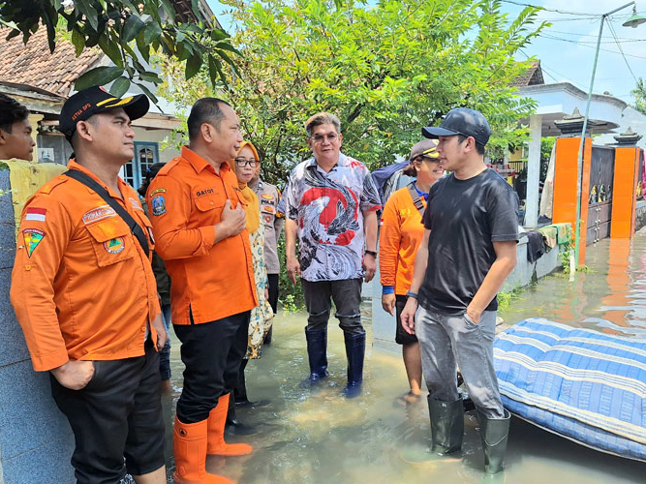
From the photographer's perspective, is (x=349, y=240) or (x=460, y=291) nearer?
(x=460, y=291)

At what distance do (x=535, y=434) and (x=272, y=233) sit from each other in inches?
111

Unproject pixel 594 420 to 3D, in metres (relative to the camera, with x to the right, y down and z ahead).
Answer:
(1.49, 0.98, 2.85)

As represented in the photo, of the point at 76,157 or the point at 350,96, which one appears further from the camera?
the point at 350,96

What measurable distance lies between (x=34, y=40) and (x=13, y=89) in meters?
6.43

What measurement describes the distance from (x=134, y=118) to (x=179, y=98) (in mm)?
4987

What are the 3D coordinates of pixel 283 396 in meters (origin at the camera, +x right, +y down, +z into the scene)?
(-0.31, 1.19, 3.97)

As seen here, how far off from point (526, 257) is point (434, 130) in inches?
222

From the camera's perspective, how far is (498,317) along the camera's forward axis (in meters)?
5.62

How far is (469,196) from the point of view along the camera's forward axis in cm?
271

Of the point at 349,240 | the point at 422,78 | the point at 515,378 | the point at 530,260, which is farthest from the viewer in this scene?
the point at 530,260

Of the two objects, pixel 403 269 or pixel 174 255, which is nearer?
pixel 174 255

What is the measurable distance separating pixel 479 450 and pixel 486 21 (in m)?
5.37

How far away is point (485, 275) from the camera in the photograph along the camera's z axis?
2727mm

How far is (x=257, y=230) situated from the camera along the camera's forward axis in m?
3.48

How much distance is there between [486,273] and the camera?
2733 mm

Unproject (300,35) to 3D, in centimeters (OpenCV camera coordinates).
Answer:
(-28, -255, 637)

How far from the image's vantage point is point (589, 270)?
9.38 m

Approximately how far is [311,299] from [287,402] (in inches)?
31.0

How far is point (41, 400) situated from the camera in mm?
2203

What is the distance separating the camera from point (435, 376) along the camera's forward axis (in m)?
2.97

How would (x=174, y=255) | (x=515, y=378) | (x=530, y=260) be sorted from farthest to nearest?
1. (x=530, y=260)
2. (x=515, y=378)
3. (x=174, y=255)

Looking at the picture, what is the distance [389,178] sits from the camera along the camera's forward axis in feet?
16.1
